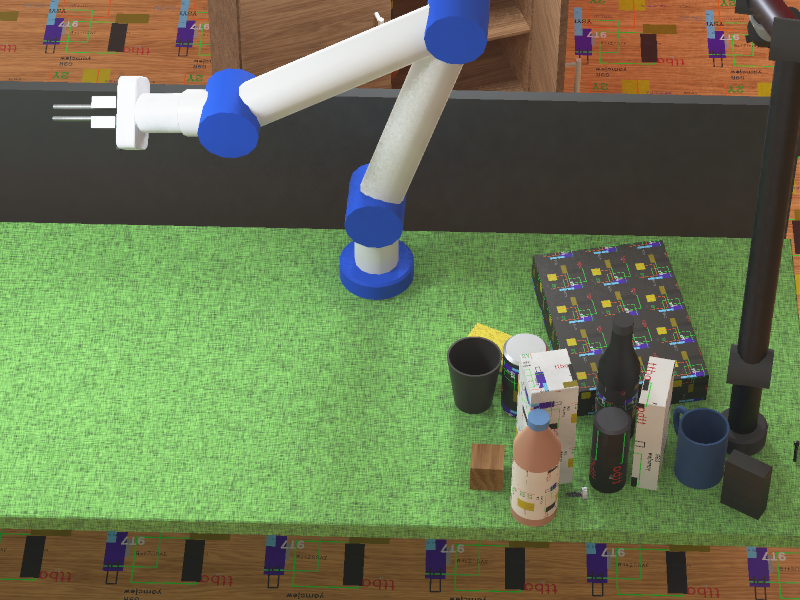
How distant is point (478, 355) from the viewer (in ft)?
12.793

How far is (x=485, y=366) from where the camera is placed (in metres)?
3.906

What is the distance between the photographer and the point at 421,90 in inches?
149.01

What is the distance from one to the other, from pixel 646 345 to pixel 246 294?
2.044ft

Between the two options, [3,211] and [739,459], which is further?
[3,211]

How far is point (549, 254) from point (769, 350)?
0.451 meters

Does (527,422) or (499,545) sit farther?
(499,545)

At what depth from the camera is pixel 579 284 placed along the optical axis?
4.012 meters

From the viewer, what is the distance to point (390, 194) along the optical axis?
12.906ft

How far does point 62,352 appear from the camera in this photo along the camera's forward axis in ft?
13.086

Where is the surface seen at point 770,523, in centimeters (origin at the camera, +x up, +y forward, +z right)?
(-31.6, 375.7, 52.4)

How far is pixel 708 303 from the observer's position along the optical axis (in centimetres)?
406.0

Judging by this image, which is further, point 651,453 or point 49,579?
point 49,579

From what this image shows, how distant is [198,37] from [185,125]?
1.907 metres

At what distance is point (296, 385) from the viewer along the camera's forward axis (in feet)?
12.932

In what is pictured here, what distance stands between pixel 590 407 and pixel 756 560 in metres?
0.923

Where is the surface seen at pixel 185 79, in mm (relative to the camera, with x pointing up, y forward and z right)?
(464, 5589, -452)
